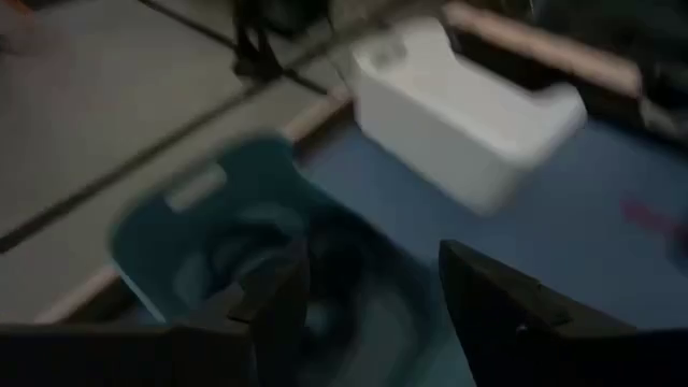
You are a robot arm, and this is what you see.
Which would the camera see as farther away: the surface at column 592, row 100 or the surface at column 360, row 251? the surface at column 592, row 100
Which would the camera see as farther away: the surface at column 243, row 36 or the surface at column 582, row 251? the surface at column 243, row 36
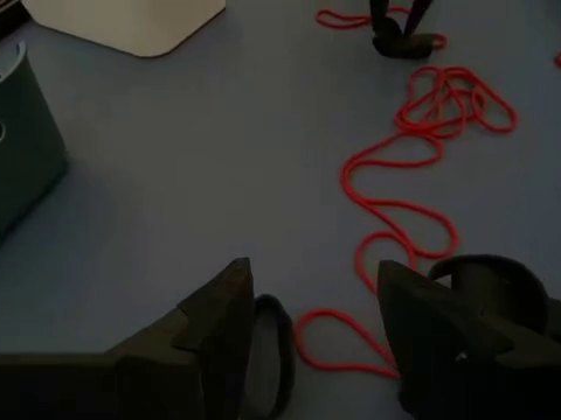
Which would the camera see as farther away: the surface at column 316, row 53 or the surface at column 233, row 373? the surface at column 316, row 53
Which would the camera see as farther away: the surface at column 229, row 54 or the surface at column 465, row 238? the surface at column 229, row 54
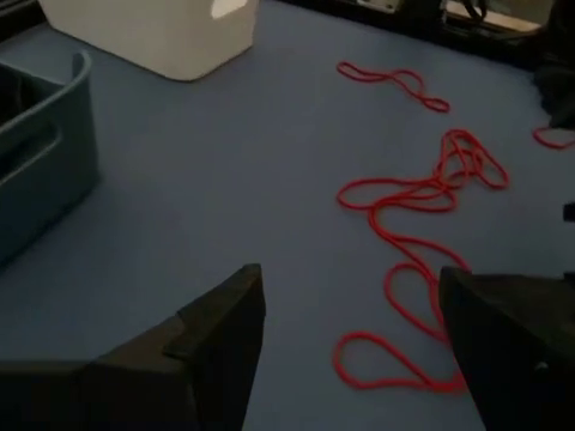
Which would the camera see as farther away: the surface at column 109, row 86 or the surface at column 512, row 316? the surface at column 109, row 86
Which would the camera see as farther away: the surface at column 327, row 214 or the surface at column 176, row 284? the surface at column 327, row 214
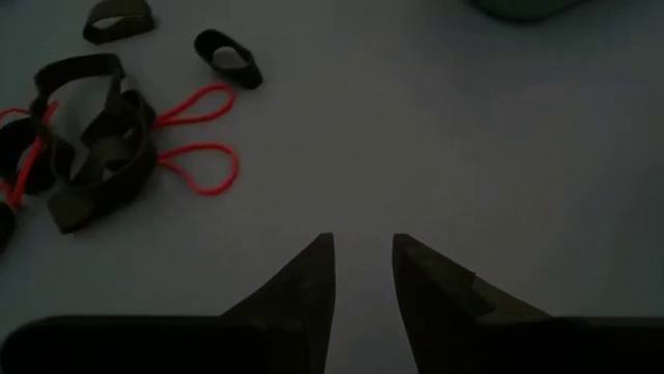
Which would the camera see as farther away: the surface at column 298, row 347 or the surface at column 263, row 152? the surface at column 263, row 152
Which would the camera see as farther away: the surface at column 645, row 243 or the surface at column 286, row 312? the surface at column 645, row 243
